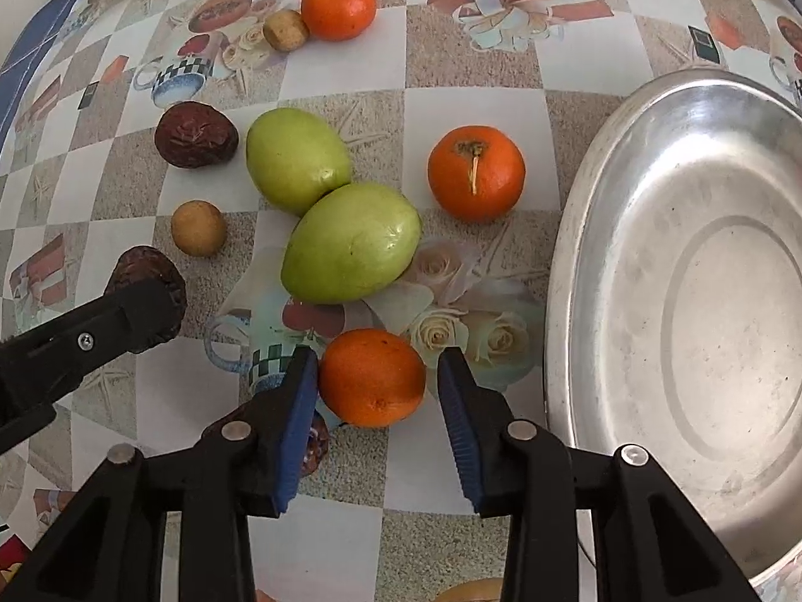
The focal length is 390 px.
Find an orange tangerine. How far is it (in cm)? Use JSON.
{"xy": [372, 376], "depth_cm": 10.8}
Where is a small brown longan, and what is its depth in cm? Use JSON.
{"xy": [198, 227], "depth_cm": 15.2}
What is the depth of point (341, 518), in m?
0.131
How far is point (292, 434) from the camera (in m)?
0.077
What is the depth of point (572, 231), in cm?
10.8
